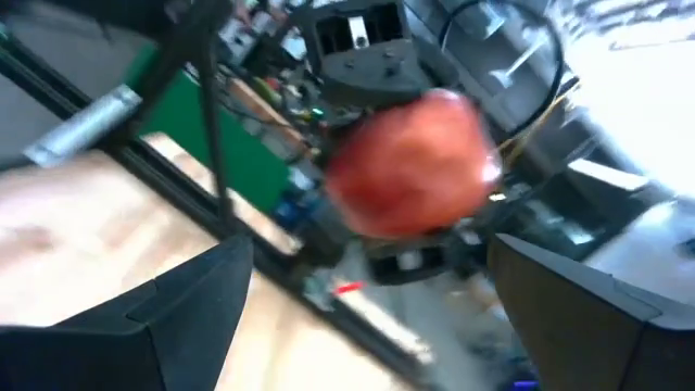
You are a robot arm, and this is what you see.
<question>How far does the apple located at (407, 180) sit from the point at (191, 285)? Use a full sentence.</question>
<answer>The actual distance between the point at (191, 285) and the apple located at (407, 180) is close to 9.6 cm.</answer>
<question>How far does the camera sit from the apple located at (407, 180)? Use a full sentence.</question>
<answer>The camera is separated from the apple located at (407, 180) by 14.6 cm.</answer>
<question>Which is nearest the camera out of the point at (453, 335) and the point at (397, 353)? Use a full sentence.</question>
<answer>Of the point at (453, 335) and the point at (397, 353), the one in front from the camera's view is the point at (397, 353).</answer>
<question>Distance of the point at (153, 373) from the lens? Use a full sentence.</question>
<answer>The point at (153, 373) sits 6.0 cm from the camera.</answer>
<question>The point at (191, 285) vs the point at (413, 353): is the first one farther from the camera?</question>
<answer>no</answer>
